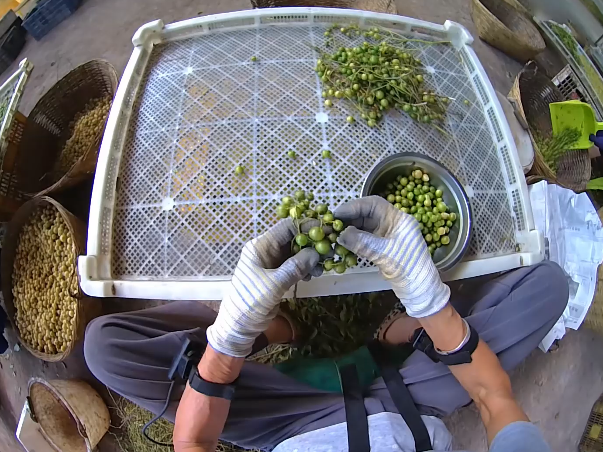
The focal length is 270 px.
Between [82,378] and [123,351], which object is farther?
[82,378]

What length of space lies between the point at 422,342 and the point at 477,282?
0.530 m

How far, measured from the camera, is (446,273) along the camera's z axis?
347 millimetres

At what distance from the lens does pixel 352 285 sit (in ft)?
1.144

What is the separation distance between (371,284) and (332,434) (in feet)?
0.770

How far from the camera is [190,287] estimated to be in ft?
1.092

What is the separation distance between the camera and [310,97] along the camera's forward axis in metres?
0.457

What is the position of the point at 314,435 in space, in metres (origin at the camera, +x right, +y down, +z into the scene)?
(0.021, 0.313, 0.310)

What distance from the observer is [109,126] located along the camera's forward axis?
38.5cm

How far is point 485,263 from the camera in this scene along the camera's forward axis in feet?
1.203

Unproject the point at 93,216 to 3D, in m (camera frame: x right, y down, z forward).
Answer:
(-0.347, -0.015, 0.349)

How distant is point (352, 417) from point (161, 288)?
339 mm

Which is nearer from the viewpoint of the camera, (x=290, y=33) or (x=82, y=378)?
(x=290, y=33)

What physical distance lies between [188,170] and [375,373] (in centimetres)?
54.5

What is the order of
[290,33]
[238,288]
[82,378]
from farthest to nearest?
1. [82,378]
2. [290,33]
3. [238,288]

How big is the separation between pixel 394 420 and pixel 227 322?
0.300 meters

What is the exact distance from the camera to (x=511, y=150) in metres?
0.410

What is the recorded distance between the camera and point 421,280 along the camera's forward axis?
0.254 m

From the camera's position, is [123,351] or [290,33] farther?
[290,33]

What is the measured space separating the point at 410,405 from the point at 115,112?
2.444 ft

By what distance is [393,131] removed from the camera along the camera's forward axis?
44.8 centimetres

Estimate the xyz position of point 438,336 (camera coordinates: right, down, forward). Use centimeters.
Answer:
(17.3, 13.9, 28.4)

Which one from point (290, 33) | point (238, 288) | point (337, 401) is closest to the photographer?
point (238, 288)
